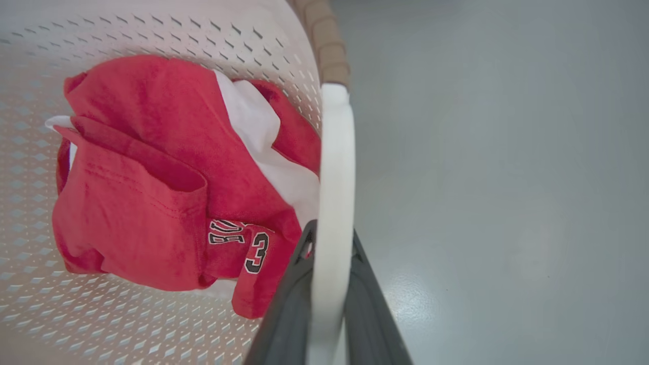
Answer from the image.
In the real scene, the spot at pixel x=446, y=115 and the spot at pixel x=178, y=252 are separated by 22.6 cm, point to point.
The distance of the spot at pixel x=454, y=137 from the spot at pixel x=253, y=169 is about 16.6 cm.
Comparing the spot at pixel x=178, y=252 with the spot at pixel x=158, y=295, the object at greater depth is the spot at pixel x=158, y=295.
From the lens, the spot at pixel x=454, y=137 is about 21.0 cm away.
